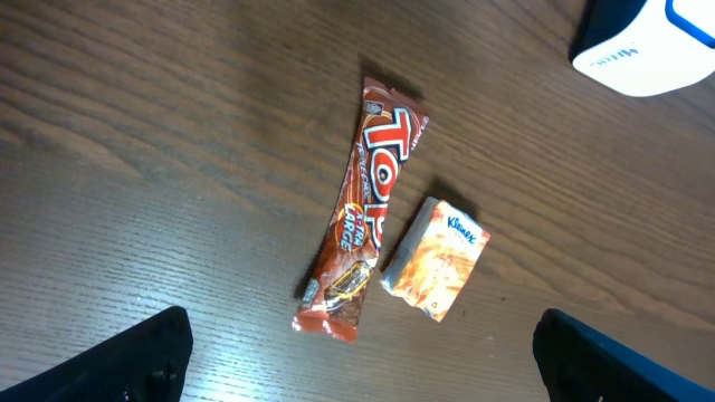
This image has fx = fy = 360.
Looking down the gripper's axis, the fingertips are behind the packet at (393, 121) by 15.2 centimetres.
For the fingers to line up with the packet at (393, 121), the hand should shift 2.1 centimetres to the right.
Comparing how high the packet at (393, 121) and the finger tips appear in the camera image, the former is higher.
